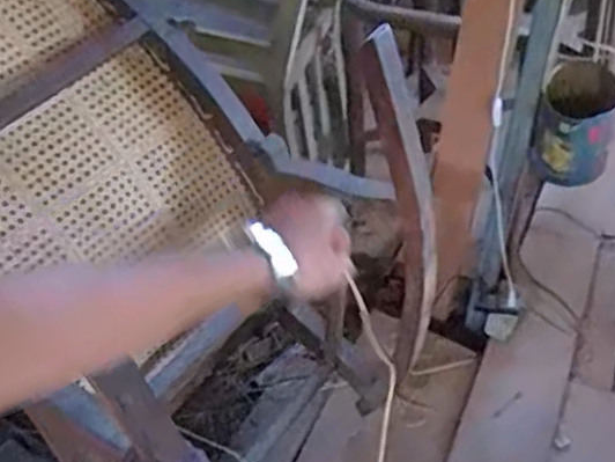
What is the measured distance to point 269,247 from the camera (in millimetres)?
583

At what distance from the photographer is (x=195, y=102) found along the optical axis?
135.3cm

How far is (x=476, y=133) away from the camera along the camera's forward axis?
1.735 meters

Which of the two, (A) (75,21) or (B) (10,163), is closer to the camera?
(B) (10,163)

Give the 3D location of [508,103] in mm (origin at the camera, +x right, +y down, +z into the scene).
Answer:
(419, -266, 1602)

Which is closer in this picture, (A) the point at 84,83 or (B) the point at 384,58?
(B) the point at 384,58

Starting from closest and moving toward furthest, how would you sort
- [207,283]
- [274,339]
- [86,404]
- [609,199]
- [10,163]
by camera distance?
[207,283] < [86,404] < [10,163] < [274,339] < [609,199]

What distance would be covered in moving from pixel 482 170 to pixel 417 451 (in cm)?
64.3

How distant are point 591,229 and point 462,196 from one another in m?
0.545

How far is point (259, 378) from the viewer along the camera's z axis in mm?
1868

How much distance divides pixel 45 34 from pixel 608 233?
158.0 centimetres

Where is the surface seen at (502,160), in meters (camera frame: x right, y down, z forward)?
(0.433, -0.157, 1.701)

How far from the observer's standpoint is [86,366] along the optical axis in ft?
1.617

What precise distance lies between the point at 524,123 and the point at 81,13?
2.965ft

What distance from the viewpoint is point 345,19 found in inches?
76.52

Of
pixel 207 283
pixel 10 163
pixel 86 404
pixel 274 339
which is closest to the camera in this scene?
pixel 207 283

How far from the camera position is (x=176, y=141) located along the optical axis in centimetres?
134.1

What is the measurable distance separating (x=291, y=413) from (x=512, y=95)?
2.607 feet

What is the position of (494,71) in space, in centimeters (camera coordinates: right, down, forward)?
(39.2, -33.5, 161.0)

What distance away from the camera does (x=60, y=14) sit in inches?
51.76

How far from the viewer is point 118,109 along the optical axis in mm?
1294

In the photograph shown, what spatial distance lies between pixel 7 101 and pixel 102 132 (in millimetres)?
159

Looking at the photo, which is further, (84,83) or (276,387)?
(276,387)
